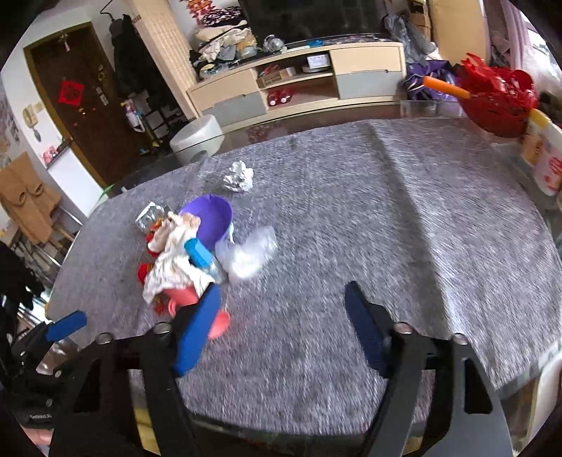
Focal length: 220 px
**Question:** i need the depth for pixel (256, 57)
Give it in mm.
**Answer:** 1196 millimeters

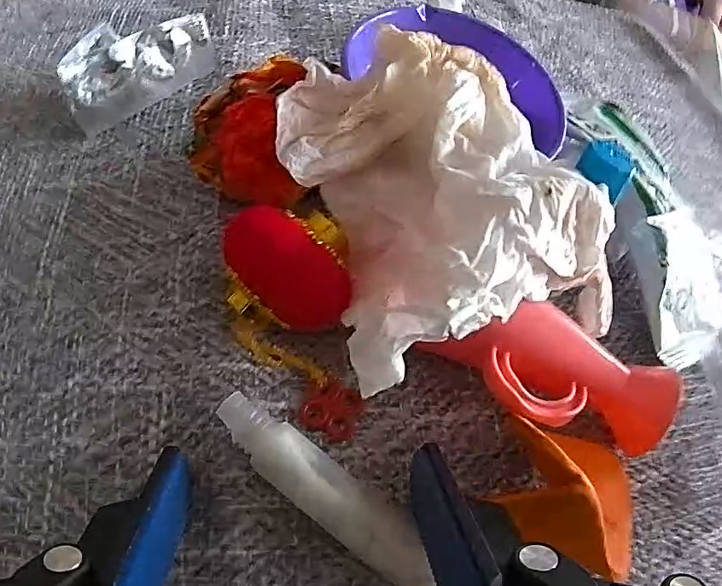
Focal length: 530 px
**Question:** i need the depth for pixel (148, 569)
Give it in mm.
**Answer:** 74 millimeters

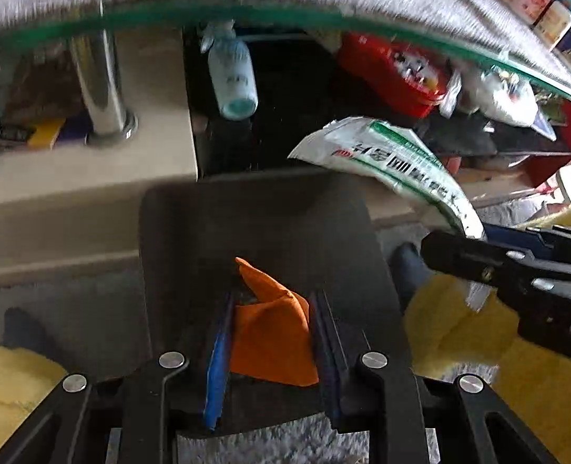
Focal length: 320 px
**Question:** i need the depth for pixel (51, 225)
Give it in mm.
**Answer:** 266 millimeters

